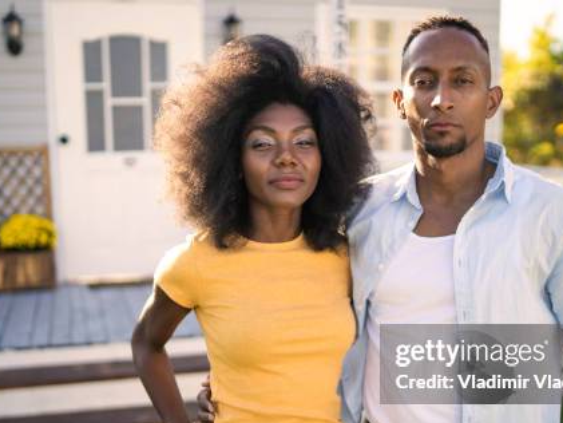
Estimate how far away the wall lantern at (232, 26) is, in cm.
641.4
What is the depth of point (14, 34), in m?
6.000
